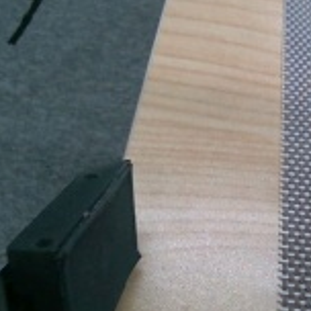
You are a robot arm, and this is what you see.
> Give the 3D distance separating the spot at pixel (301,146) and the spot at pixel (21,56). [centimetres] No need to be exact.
The distance is about 98cm.
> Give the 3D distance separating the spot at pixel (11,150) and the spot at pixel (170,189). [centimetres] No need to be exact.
The distance is about 83cm.
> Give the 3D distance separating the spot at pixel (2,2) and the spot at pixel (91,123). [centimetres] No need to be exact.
The distance is about 40cm.
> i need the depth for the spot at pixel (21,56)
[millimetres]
That's 1025mm.
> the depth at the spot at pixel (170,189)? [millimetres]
Looks like 119mm.
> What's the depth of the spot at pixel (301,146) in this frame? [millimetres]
Around 124mm.
